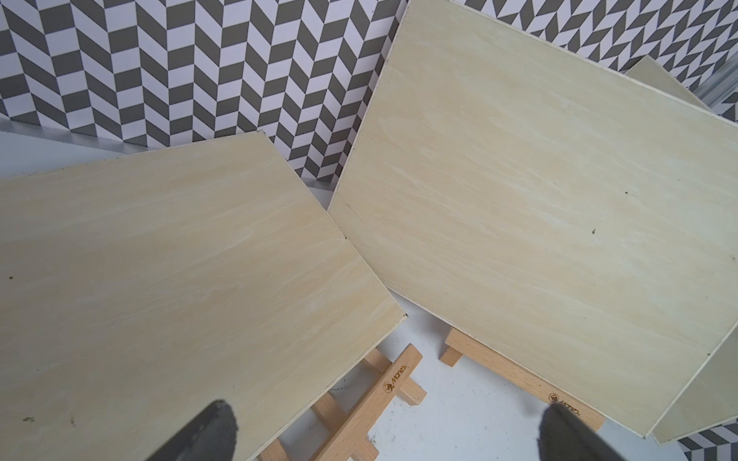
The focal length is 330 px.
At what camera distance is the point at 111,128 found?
0.408 metres

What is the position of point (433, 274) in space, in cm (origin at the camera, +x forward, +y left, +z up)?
(40.4, -7.8, -5.2)

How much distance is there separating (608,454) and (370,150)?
364 mm

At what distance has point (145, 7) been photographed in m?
0.338

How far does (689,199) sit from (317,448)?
0.409 metres

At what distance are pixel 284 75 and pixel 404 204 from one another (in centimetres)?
21.8

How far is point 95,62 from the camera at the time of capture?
1.173 ft

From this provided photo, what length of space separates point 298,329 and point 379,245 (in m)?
0.154

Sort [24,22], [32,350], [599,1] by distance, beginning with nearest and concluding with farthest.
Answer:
[32,350] → [24,22] → [599,1]

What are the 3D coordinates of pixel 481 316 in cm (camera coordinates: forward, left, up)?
(39.6, -13.3, -9.7)

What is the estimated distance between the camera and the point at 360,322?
340 mm

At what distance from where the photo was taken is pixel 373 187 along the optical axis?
1.344 ft

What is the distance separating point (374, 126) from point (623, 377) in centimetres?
38.0

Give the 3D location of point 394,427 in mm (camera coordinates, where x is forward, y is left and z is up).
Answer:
(370, -28, -212)

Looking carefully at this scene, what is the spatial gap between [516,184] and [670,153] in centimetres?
13.1

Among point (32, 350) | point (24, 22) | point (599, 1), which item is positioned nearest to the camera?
point (32, 350)

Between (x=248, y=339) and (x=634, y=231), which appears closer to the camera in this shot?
(x=248, y=339)

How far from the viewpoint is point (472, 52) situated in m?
0.356

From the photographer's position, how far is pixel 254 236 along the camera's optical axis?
344 mm

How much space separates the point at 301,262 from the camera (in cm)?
35.1

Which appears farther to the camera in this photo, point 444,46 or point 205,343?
point 444,46

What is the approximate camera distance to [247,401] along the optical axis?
249 millimetres
